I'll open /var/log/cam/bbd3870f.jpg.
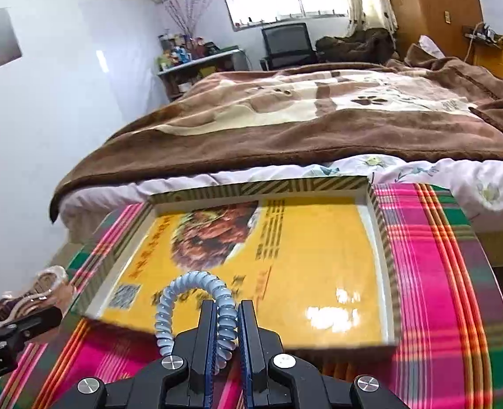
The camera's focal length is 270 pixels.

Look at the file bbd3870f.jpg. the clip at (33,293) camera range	16.1 centimeters
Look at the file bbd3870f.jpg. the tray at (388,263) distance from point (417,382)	11.2 centimeters
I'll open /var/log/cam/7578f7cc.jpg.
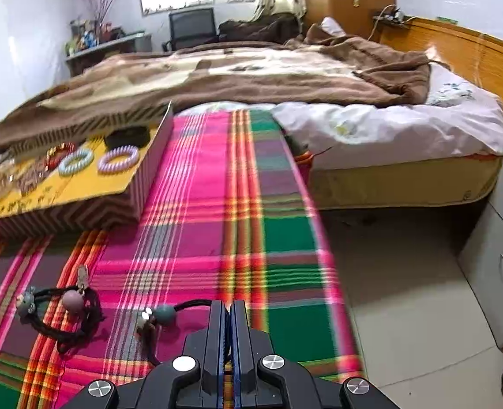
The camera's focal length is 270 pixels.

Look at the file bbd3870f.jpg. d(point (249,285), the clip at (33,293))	20.7 centimeters
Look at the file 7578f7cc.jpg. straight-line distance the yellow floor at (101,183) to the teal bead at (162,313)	19.1 centimeters
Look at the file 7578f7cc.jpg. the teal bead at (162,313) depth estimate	13.6 centimeters
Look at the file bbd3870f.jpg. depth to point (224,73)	171.9 centimeters
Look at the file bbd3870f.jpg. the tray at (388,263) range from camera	22.6 centimeters
